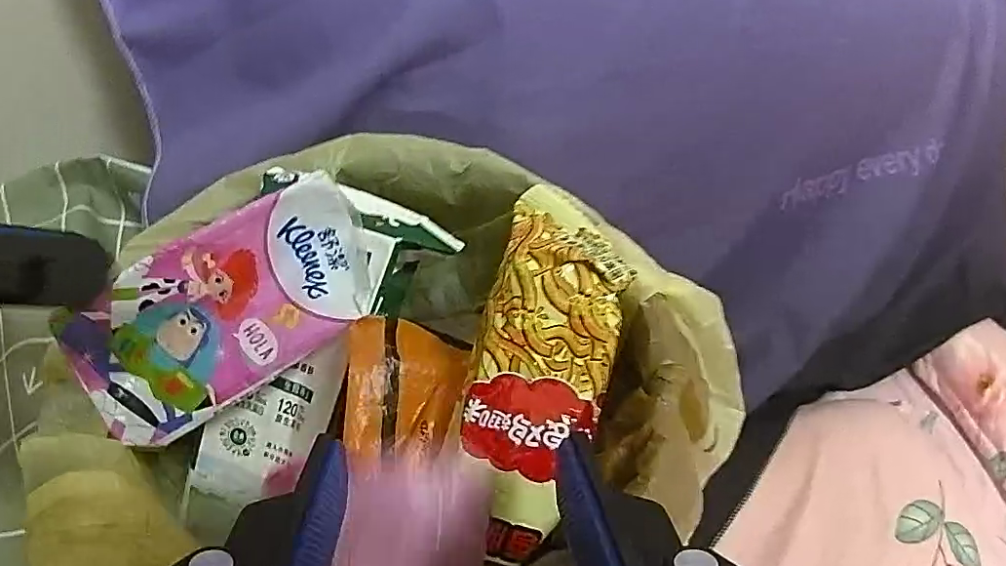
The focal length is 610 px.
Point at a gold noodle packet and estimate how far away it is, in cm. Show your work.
Location: (548, 338)
Edge pixels: (472, 375), (597, 411)
Size in pixels = √((597 − 472)² + (411 − 375)²) = 130 px
Real size ≈ 3.4 cm
Depth = focal length × real size / size in pixels = 610 × 3.4 / 130 = 16.0 cm
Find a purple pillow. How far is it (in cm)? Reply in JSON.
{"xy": [738, 52], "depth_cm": 32.9}
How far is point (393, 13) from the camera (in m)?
0.256
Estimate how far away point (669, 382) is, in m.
0.147
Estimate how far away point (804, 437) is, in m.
0.472
